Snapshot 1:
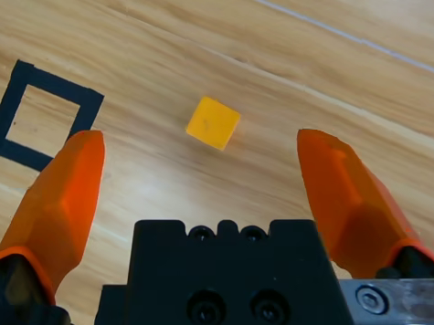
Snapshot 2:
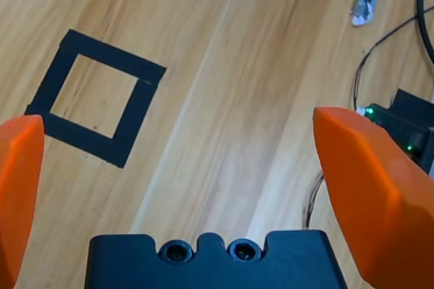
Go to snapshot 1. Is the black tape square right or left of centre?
left
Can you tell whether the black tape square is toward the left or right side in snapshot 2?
left
